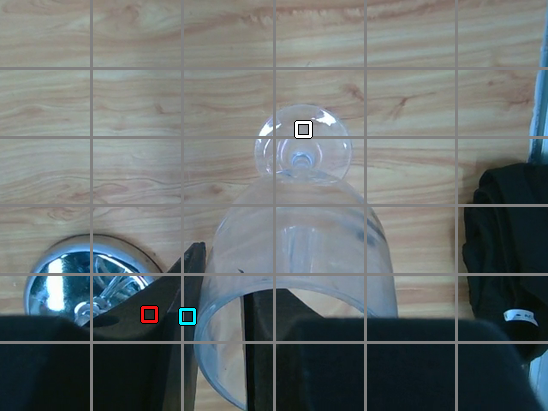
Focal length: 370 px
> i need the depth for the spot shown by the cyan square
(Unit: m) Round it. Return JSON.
{"answer_m": 0.08}
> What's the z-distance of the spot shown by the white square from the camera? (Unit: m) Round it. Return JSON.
{"answer_m": 0.26}
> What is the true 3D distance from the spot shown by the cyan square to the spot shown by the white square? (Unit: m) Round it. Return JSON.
{"answer_m": 0.20}
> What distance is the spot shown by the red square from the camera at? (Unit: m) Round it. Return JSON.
{"answer_m": 0.08}
